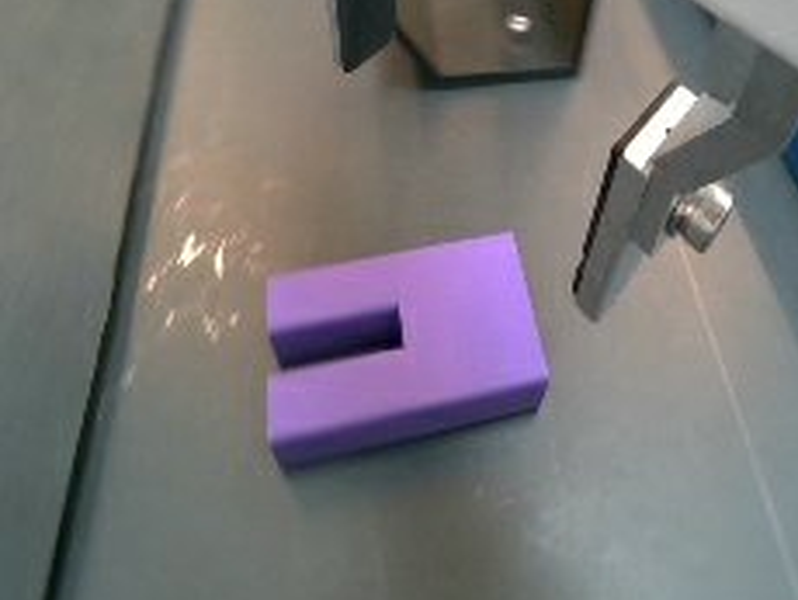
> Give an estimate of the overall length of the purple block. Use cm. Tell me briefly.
The actual length of the purple block is close to 10.1 centimetres.
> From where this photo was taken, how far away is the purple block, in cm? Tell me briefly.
From the viewpoint of this photo, the purple block is 20.6 centimetres away.
